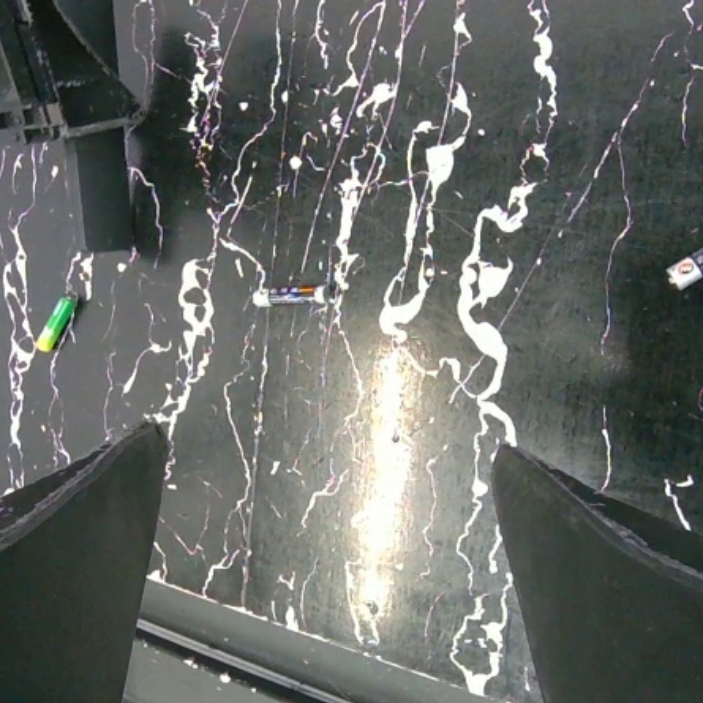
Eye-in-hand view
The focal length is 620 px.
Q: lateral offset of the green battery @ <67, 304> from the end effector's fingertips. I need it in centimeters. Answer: Left by 17.1 centimeters
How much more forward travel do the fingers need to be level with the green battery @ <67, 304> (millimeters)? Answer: Approx. 222 millimeters
